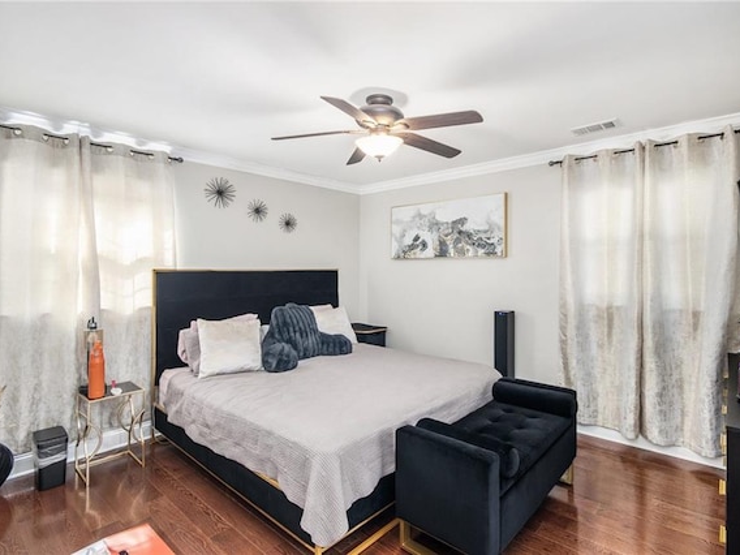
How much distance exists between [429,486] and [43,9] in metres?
2.81

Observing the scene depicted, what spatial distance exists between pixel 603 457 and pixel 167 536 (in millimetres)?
3138

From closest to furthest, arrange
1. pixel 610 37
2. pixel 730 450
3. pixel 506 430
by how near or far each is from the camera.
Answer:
1. pixel 730 450
2. pixel 610 37
3. pixel 506 430

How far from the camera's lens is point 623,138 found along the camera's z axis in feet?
10.9

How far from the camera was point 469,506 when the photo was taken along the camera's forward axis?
186 centimetres

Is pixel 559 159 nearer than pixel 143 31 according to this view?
No

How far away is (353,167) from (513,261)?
1974 millimetres

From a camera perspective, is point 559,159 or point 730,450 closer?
point 730,450

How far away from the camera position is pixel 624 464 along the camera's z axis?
3.05 meters

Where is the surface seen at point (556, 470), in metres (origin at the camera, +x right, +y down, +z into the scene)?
(1.16, 1.20, 2.45)

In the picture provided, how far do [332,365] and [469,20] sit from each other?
104 inches

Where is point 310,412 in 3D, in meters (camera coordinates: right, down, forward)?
(-0.34, 0.79, 2.37)

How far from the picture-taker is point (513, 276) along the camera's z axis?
160 inches

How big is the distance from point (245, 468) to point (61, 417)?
175 cm

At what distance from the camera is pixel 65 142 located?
3.11 metres

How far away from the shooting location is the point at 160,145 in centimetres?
360

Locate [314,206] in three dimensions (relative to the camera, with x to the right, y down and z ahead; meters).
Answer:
(-0.67, -0.87, 4.94)

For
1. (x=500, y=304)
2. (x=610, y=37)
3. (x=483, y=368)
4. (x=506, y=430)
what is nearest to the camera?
(x=610, y=37)

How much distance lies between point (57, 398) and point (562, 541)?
3.57 m

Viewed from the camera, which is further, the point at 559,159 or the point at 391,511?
the point at 559,159

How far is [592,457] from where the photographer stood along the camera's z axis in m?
3.17

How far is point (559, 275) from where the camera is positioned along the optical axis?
370 centimetres

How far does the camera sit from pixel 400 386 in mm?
2847
